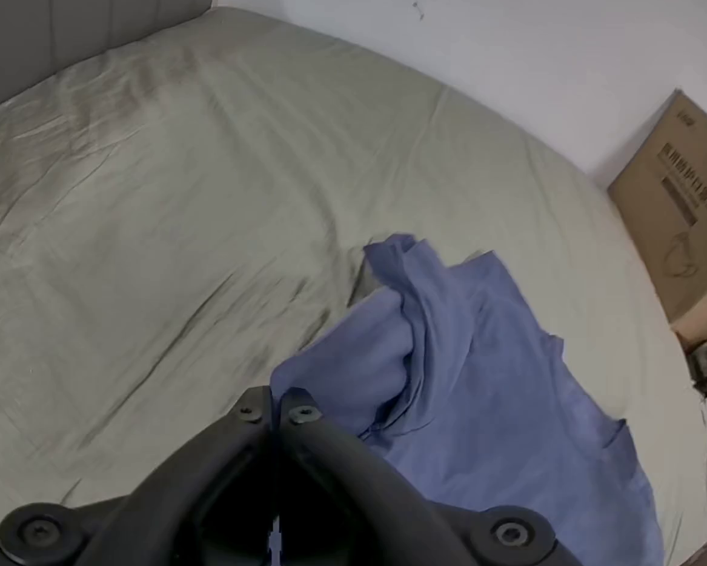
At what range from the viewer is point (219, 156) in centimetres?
34.8

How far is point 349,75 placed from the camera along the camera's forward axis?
64.5 centimetres

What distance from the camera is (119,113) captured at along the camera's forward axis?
32.6cm

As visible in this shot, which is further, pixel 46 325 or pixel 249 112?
pixel 249 112

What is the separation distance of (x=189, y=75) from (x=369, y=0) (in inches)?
25.19

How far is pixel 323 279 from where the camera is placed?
313 mm

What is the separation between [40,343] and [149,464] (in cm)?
11.9

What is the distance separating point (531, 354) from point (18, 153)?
0.619 meters

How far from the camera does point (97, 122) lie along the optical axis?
0.992ft

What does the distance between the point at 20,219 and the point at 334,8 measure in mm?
958

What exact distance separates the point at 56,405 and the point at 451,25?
112.7cm

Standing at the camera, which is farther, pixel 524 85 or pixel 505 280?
pixel 524 85

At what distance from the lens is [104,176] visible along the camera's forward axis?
0.270 metres

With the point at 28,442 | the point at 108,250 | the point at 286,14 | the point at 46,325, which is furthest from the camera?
the point at 286,14

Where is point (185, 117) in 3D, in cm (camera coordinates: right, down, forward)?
(-20.9, -21.1, 36.5)

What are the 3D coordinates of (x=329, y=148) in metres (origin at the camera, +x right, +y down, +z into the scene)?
(-0.028, -0.181, 0.438)

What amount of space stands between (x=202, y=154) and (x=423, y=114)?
48.8cm

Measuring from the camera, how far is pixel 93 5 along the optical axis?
31.9cm

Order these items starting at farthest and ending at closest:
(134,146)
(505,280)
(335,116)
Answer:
(335,116) → (505,280) → (134,146)

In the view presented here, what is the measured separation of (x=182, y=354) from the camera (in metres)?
0.224

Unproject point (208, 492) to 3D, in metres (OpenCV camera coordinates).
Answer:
(-0.027, 0.045, 0.059)

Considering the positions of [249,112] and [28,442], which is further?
[249,112]

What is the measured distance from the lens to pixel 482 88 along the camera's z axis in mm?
910
